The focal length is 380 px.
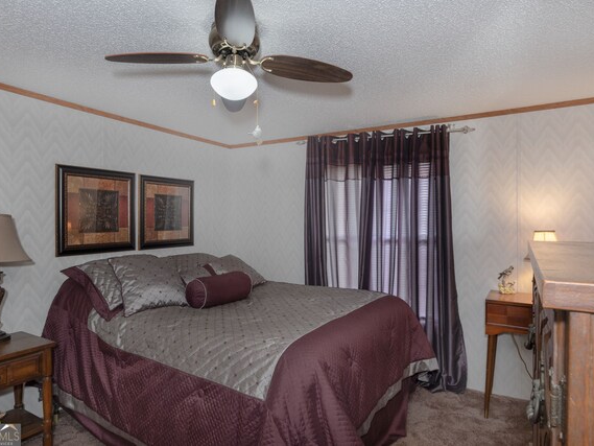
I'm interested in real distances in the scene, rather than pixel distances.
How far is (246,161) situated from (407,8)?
10.0 feet

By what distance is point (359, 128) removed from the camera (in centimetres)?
389

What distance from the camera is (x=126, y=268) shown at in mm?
2759

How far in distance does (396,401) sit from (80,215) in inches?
108

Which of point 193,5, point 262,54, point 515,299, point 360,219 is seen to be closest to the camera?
point 193,5

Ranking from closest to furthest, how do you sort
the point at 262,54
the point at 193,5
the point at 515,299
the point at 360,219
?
the point at 193,5, the point at 262,54, the point at 515,299, the point at 360,219

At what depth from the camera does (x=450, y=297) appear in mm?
3339

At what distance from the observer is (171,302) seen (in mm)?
2685

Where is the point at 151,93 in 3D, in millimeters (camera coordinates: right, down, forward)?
(-1066, -950, 2792)

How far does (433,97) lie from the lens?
295 centimetres

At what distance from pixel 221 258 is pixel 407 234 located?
5.69 ft

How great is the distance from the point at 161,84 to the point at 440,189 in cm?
242

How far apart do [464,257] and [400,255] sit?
0.55 metres

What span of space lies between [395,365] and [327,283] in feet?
4.72

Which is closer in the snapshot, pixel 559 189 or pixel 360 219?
pixel 559 189

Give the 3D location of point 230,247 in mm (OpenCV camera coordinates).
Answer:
(-809, 290, 4615)

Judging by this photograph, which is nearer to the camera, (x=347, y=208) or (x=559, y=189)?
(x=559, y=189)

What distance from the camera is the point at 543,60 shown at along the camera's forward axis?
2269mm

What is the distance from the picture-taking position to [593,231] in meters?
3.00

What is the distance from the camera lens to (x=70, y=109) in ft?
9.78

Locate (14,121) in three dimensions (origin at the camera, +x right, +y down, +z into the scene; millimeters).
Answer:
(-1980, -708, 2637)

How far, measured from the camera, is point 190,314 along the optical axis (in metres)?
2.46

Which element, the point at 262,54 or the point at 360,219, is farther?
the point at 360,219
